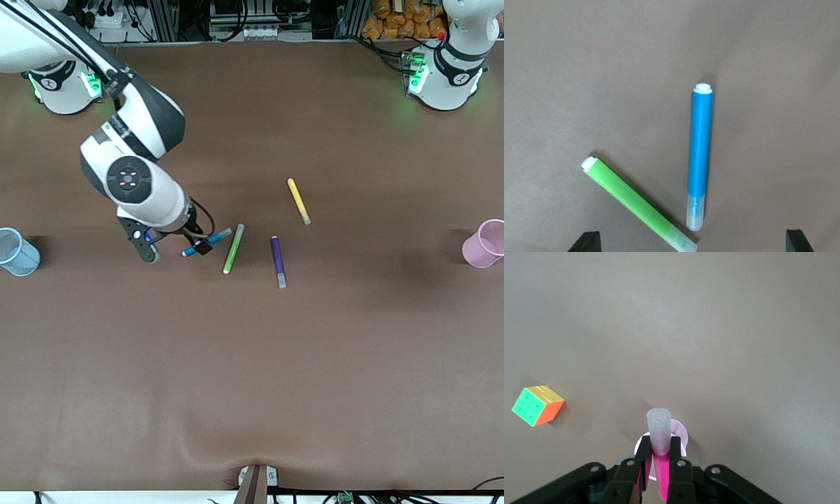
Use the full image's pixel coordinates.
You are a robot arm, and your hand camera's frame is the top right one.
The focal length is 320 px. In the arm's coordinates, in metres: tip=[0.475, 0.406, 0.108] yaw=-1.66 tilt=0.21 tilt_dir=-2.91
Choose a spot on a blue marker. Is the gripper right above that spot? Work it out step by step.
Blue marker: pixel (698, 157)
Going straight down, the gripper lands at: (691, 153)
Gap right in the image ≈ 0.005 m
Gap up in the image ≈ -0.004 m
Image right, in the arm's axes = (cos(yaw), sin(yaw)) = (cos(-1.66), sin(-1.66)) = (-0.089, -0.996)
Image up, in the arm's axes = (-sin(yaw), cos(yaw)) = (0.996, -0.089)
Move = gap right × image right + gap up × image up = 0.005 × (-0.089, -0.996) + (-0.004) × (0.996, -0.089) = (-0.004, -0.005) m
Goal = tip + move = (0.475, 0.406) + (-0.004, -0.005) = (0.471, 0.401) m
Length of the move = √((-0.004)² + (-0.005)²) = 0.006 m
Lined up (within 0.02 m)? 0.006 < 0.02, so yes
